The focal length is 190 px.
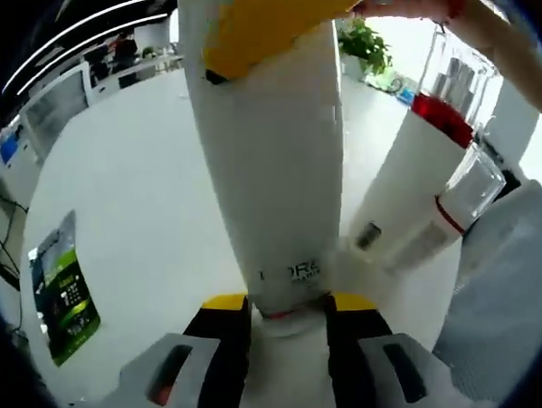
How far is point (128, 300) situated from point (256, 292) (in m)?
0.106

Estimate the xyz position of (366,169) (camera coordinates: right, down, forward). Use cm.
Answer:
(12.5, -4.6, 22.7)

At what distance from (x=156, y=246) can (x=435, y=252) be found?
20.9 centimetres

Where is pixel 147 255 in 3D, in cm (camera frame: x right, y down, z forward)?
(-10.2, 4.1, 13.0)

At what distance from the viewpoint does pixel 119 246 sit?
0.130 meters

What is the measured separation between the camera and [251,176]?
0.060 metres

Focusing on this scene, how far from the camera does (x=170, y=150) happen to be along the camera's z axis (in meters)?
0.224

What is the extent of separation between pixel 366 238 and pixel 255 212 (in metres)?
0.099

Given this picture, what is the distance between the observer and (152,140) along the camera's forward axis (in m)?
0.242

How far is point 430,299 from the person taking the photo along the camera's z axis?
0.115 metres

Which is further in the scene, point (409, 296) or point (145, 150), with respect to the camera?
point (145, 150)

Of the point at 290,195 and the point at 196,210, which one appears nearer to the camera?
the point at 290,195

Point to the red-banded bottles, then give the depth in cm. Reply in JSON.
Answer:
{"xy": [421, 180], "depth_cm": 7.8}

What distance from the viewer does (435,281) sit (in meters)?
0.126

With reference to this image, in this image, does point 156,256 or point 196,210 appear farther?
point 196,210

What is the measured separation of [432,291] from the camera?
120mm

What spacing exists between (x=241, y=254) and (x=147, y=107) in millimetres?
464

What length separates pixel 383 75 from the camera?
0.785m

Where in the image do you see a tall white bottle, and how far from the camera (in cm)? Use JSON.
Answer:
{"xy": [272, 163], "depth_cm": 5.9}

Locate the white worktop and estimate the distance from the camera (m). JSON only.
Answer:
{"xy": [132, 199], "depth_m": 0.166}
